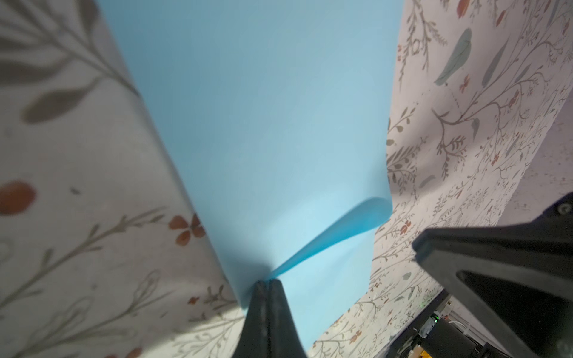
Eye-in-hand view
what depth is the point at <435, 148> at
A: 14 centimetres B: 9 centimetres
A
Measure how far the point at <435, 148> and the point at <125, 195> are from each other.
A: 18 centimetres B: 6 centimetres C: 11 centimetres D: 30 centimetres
A
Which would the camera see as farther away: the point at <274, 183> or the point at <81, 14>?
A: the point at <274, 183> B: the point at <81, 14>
A
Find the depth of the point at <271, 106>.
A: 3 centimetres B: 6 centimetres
B
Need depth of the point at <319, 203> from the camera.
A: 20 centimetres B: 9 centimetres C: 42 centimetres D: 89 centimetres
B
